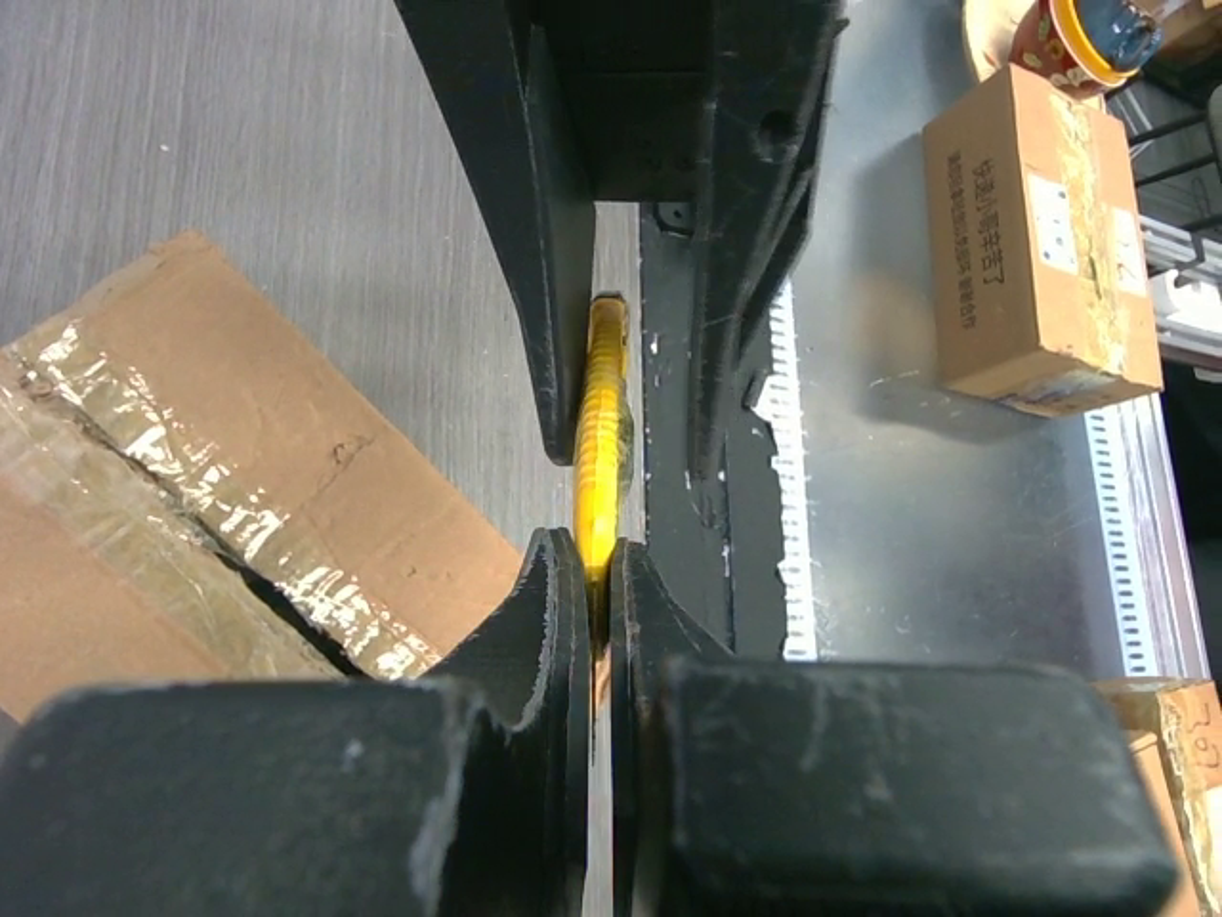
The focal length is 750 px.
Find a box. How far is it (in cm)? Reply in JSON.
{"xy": [1041, 291], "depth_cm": 55.0}
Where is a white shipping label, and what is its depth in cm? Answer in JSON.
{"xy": [1051, 201], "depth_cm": 58.2}
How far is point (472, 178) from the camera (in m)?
0.157
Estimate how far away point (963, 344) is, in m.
0.604
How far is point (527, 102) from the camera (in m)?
0.146
